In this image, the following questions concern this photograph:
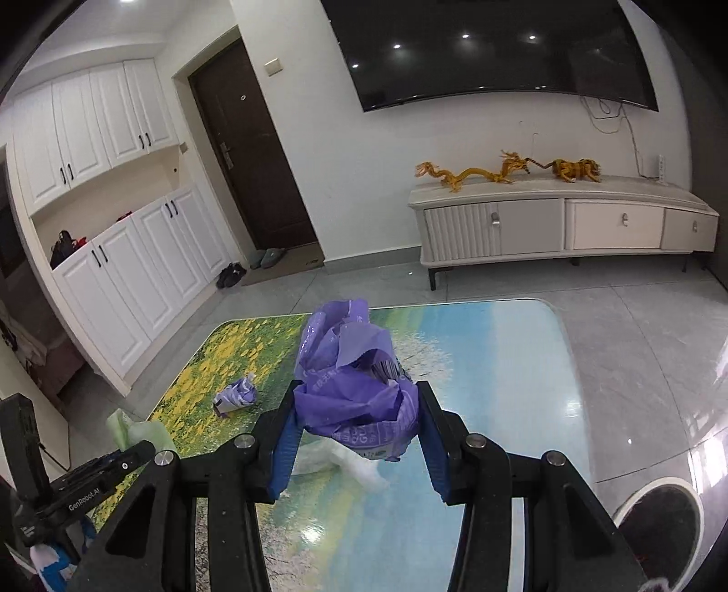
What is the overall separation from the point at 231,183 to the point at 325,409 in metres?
2.597

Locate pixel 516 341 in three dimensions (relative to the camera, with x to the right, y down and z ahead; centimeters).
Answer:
(17.1, 2.7, 27.2)

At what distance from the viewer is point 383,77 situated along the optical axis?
85.7cm

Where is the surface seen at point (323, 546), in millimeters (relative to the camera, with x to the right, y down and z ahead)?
(-29, 182, 166)

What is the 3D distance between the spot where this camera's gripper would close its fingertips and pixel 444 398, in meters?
0.152

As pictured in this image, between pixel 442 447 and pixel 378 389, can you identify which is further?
pixel 378 389

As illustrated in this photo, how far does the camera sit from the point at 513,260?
1.026 meters

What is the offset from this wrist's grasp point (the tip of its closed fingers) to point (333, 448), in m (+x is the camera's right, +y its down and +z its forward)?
(-0.023, 0.070, 0.081)

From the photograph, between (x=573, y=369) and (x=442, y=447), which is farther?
(x=573, y=369)

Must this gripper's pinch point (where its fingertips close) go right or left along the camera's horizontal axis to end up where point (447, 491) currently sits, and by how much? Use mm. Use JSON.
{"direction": "right", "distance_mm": 23}

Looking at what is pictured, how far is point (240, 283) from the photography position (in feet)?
6.878

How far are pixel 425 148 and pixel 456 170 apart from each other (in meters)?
0.174

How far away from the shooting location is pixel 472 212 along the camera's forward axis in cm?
94.9

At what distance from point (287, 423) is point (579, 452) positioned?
22.6 cm

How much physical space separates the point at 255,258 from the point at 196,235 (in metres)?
0.575

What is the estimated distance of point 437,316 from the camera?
34.7 cm

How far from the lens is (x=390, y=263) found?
5.013ft

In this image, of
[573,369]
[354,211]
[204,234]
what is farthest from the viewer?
[204,234]

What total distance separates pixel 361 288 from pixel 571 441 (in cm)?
131.2

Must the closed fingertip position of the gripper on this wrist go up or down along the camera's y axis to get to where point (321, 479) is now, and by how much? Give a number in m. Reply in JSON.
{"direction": "down", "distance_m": 0.109}

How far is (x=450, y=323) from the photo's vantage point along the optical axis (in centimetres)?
33.1

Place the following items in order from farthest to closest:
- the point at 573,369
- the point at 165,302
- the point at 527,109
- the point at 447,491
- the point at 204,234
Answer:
the point at 204,234
the point at 165,302
the point at 527,109
the point at 573,369
the point at 447,491

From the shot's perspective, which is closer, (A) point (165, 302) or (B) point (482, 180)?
(B) point (482, 180)

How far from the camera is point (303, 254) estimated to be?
213.2 cm

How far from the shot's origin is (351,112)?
1.056 metres

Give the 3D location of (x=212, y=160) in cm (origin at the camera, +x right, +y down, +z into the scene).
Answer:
(-126.8, -135.0, 188.7)

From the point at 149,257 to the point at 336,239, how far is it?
1368mm
